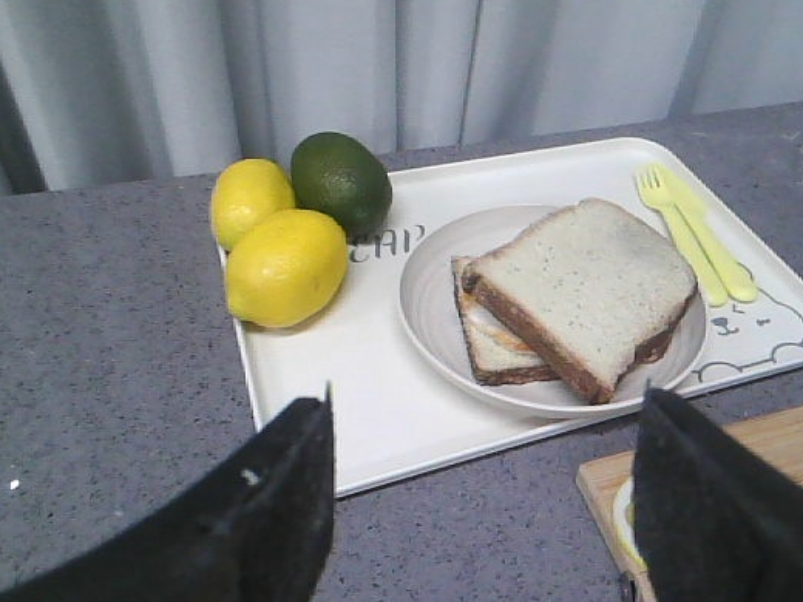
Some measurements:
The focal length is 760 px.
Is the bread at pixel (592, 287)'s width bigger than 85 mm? yes
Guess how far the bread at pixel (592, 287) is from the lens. about 17.8 in
